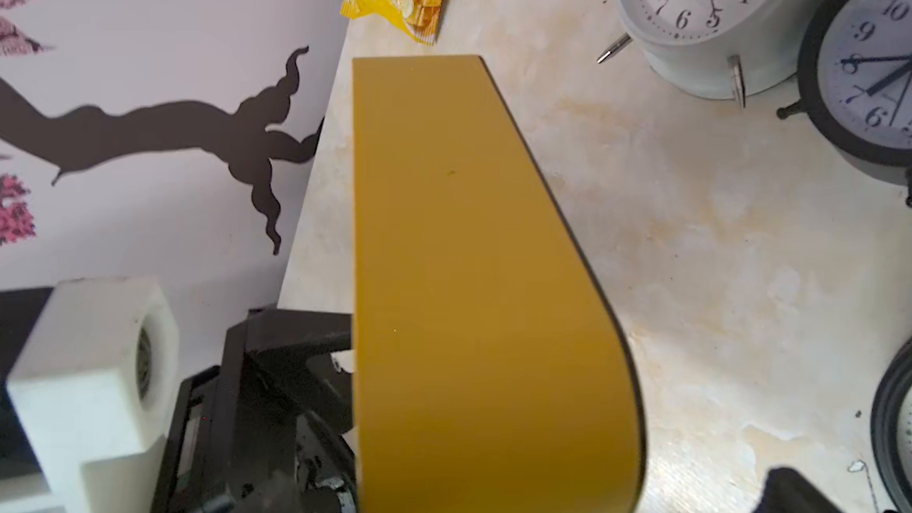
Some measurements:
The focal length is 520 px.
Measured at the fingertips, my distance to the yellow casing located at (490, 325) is 36 millimeters.
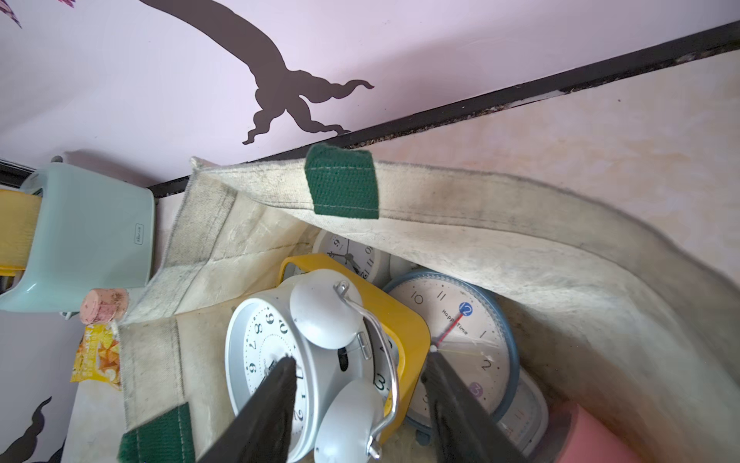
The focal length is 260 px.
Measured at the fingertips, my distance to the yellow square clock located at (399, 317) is 120 millimeters.
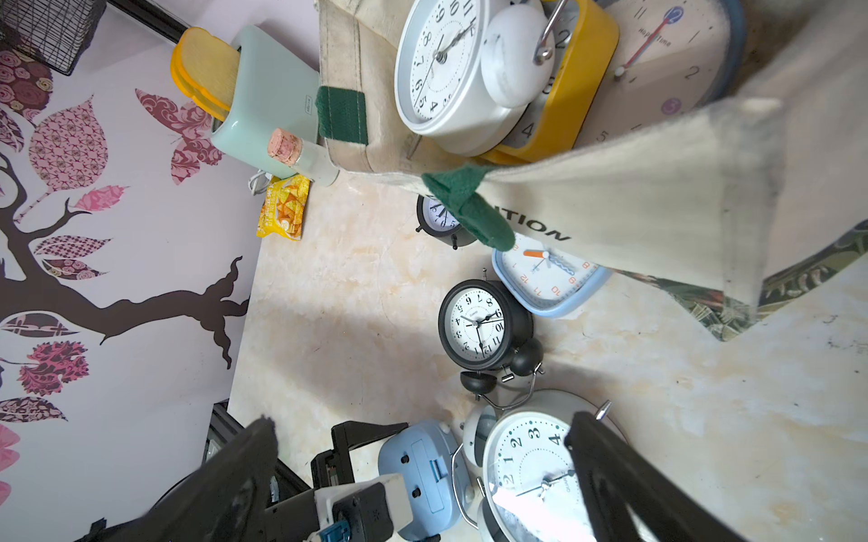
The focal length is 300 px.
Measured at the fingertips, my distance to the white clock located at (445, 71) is 220 millimeters.
